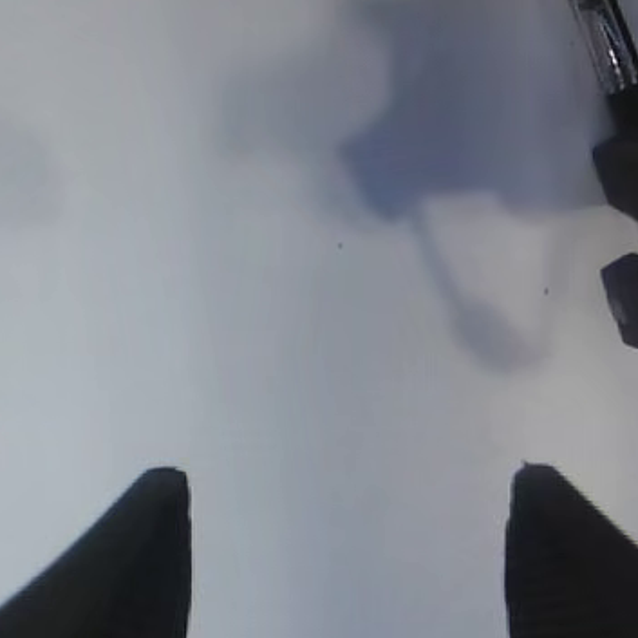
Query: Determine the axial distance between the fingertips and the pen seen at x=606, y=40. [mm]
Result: 179 mm
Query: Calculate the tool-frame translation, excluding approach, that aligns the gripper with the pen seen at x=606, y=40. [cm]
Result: right by 7.9 cm and up by 4.8 cm
